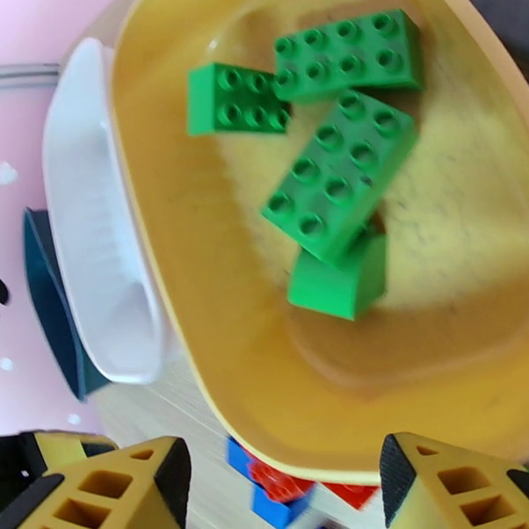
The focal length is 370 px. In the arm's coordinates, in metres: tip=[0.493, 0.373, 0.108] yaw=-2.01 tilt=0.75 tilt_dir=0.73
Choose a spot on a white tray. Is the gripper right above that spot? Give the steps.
White tray: pixel (102, 258)
Where the gripper would land: (417, 345)
Offset right in the picture ~ -0.275 m
Offset up in the picture ~ 0.014 m
Picture right, in the arm's axes = (cos(yaw), sin(yaw)) = (cos(-2.01), sin(-2.01)) = (-0.425, -0.905)
Picture up, in the arm's axes = (-sin(yaw), cos(yaw)) = (0.905, -0.425)
Move = offset right * picture right + offset up * picture up = -0.275 * (-0.425, -0.905) + 0.014 * (0.905, -0.425) = (0.130, 0.243) m
Goal = tip + move = (0.493, 0.373) + (0.130, 0.243) = (0.623, 0.616) m
Distance to move = sqrt(0.130**2 + 0.243**2) = 0.276 m
Lined up (within 0.02 m)? 0.276 >= 0.02, so no
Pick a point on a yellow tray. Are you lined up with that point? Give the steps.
Yellow tray: pixel (171, 223)
Where the gripper would land: (417, 345)
Offset right in the picture ~ -0.109 m
Offset up in the picture ~ 0.053 m
Picture right, in the arm's axes = (cos(yaw), sin(yaw)) = (cos(-2.01), sin(-2.01)) = (-0.425, -0.905)
Picture up, in the arm's axes = (-sin(yaw), cos(yaw)) = (0.905, -0.425)
Move = offset right * picture right + offset up * picture up = -0.109 * (-0.425, -0.905) + 0.053 * (0.905, -0.425) = (0.094, 0.076) m
Goal = tip + move = (0.493, 0.373) + (0.094, 0.076) = (0.587, 0.449) m
Distance to move = sqrt(0.094**2 + 0.076**2) = 0.121 m
Lined up (within 0.02 m)? 0.121 >= 0.02, so no
